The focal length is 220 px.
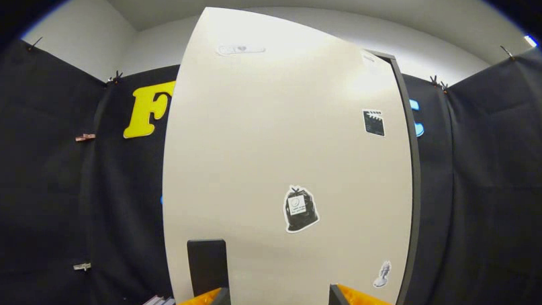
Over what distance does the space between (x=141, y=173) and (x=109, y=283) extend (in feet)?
1.85

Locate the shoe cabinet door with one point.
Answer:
(274,167)

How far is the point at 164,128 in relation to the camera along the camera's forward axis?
78.0 centimetres

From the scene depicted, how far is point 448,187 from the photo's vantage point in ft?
2.49

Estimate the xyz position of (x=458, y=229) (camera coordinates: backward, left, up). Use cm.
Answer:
(-67.5, -86.3, -34.1)

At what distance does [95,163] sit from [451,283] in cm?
172.1

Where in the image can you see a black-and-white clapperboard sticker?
(373, 122)

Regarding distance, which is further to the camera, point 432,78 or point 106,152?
point 432,78

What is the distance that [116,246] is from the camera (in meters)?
0.64

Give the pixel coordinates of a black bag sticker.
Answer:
[299,208]

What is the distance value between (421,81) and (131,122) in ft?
4.56

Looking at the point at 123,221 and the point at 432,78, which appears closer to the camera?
the point at 123,221

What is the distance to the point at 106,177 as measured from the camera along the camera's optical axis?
0.71m

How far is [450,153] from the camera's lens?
0.80m

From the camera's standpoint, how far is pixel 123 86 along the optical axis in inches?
33.38

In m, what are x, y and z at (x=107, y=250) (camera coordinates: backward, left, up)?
(-0.620, 0.673, -0.401)

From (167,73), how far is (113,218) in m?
0.73

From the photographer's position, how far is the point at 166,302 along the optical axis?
0.42 metres

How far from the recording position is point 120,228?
66.1 cm
